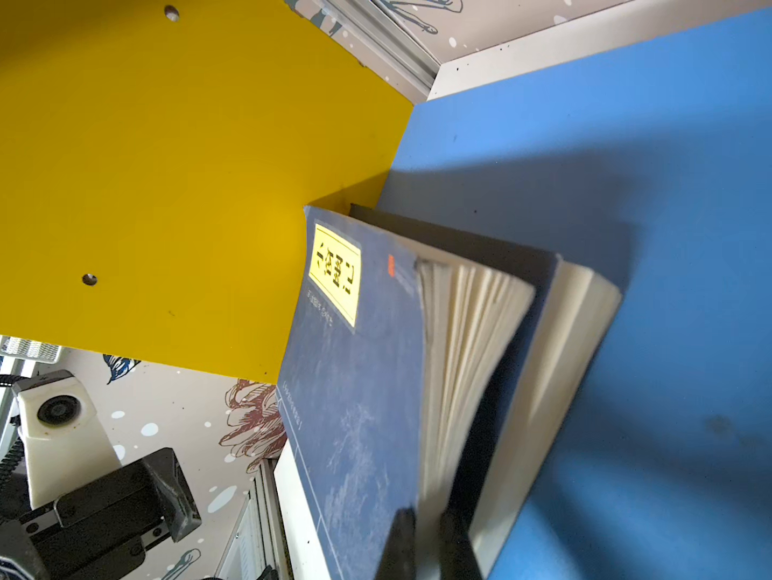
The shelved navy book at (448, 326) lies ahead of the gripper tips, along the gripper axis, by 1.0 centimeters.
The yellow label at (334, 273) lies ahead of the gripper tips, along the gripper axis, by 10.4 centimeters.
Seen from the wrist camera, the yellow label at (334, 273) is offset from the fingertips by 4.3 centimeters left.
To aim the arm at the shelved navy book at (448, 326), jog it 0.6 centimeters right and 4.9 centimeters up.
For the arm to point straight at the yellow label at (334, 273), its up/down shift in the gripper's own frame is 2.7 centimeters up.
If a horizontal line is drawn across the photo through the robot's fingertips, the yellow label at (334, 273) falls above it.
